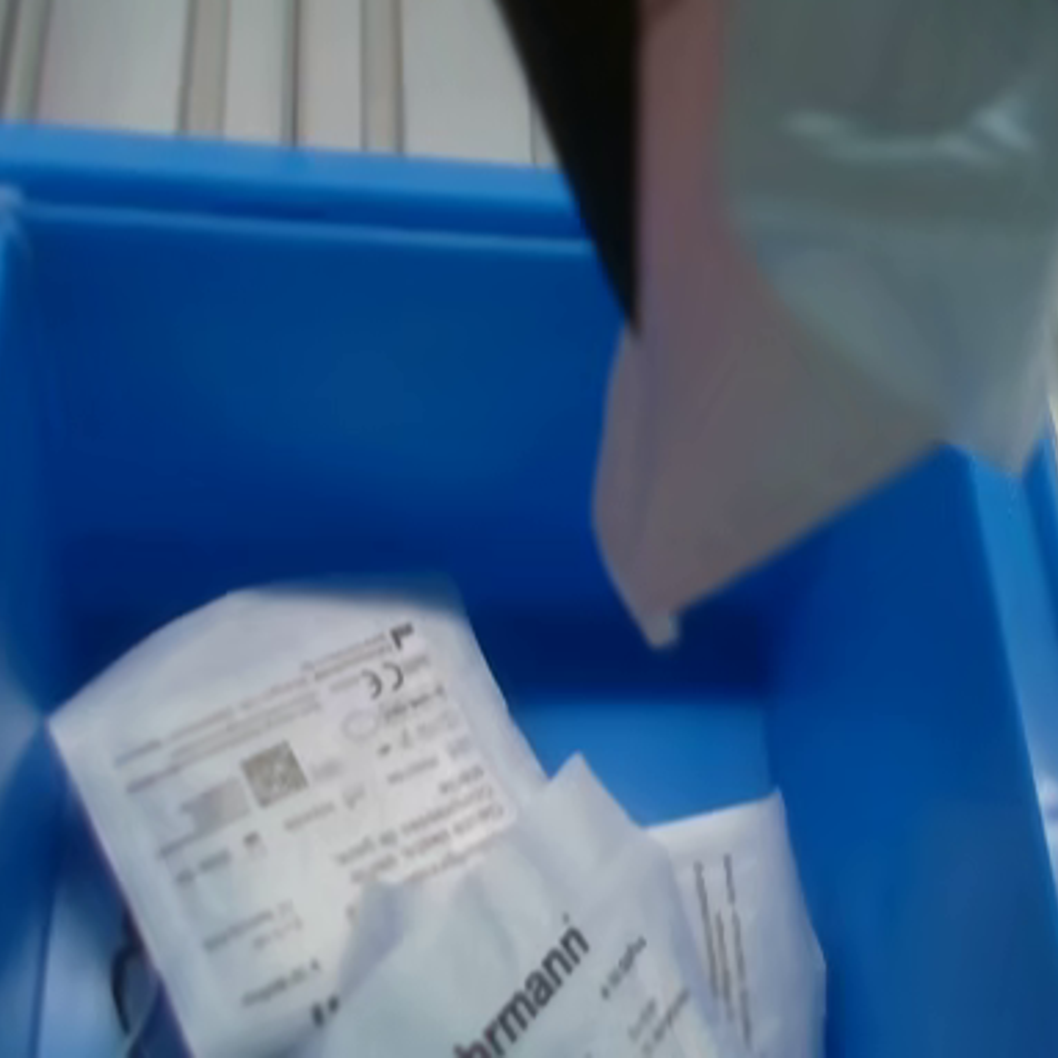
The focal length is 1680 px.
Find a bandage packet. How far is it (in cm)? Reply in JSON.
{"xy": [299, 747], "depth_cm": 27.4}
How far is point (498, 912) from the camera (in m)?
0.230
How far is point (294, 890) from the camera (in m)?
0.262
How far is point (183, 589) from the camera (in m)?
0.303
